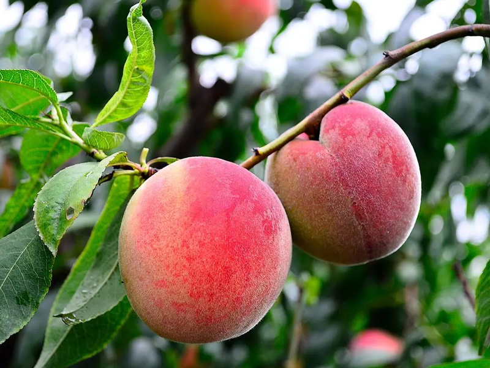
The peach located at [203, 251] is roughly 7.1 centimetres across.
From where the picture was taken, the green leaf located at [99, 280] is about 38.0 centimetres away.
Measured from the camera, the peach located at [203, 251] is 33.5 centimetres away.
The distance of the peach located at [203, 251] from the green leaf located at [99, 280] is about 7.0 centimetres.
